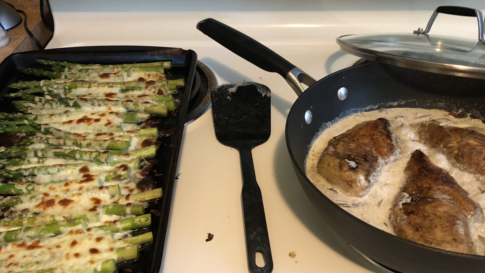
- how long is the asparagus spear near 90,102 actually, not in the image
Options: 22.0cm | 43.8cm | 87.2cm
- 22.0cm
